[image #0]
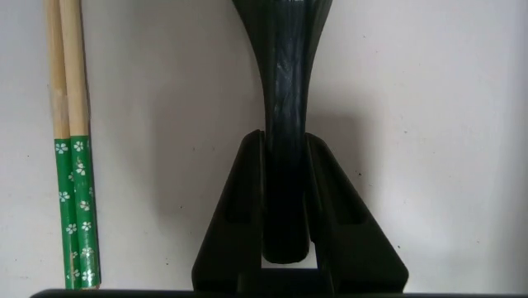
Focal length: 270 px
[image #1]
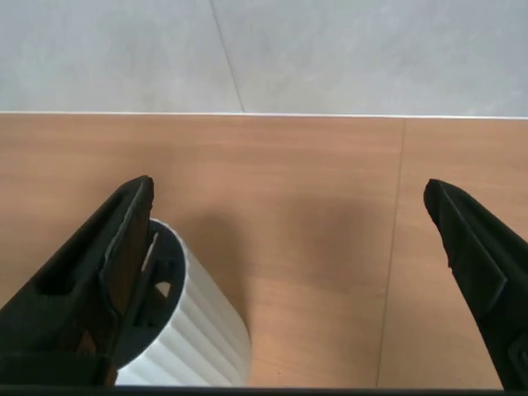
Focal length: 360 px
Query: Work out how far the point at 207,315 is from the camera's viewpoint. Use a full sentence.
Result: Along the camera's viewing axis, the point at 207,315 is 31.3 cm out.
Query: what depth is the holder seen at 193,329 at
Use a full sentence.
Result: Along the camera's viewing axis, the holder seen at 193,329 is 29.1 cm out.
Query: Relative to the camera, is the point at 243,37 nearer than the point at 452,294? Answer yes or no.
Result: no
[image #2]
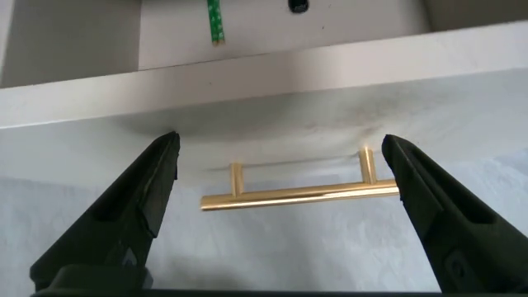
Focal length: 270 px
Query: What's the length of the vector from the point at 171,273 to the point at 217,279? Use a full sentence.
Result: The estimated distance from the point at 217,279 to the point at 171,273 is 11.3 cm.
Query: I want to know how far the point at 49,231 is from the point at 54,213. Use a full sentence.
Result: distance from the point at 49,231 to the point at 54,213 is roughly 4.6 cm
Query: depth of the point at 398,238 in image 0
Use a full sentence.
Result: The scene depth at the point at 398,238 in image 0 is 14.3 cm.
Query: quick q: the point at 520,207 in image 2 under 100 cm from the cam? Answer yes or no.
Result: yes
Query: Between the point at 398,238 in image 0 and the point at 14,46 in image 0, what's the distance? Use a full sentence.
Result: Taking depth into account, the point at 398,238 in image 0 and the point at 14,46 in image 0 are 21.9 cm apart.
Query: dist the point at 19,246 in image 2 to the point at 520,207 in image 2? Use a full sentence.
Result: The 3D distance between the point at 19,246 in image 2 and the point at 520,207 in image 2 comes to 119.2 cm.
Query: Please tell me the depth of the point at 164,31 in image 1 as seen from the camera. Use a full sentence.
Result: The point at 164,31 in image 1 is at a depth of 68.7 cm.
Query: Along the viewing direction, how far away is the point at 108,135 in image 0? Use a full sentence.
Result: Along the camera's viewing axis, the point at 108,135 in image 0 is 13.8 cm out.
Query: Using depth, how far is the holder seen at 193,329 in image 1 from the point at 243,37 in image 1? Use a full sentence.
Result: The actual distance between the holder seen at 193,329 in image 1 and the point at 243,37 in image 1 is close to 53.9 cm.
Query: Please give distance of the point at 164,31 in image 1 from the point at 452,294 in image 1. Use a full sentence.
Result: The vector from the point at 164,31 in image 1 to the point at 452,294 in image 1 has a length of 65.6 cm.
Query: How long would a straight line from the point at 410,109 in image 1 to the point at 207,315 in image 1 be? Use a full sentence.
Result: The distance of the point at 410,109 in image 1 from the point at 207,315 in image 1 is about 55.3 cm.
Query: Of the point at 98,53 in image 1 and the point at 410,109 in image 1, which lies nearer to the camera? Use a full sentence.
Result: Comparing the point at 98,53 in image 1 with the point at 410,109 in image 1, the nearer to the camera is the point at 410,109 in image 1.
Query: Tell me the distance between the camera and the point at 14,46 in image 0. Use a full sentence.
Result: The point at 14,46 in image 0 sits 13.3 cm from the camera.
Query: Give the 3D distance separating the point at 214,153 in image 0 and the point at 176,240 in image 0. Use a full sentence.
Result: distance from the point at 214,153 in image 0 to the point at 176,240 in image 0 is roughly 5.0 cm
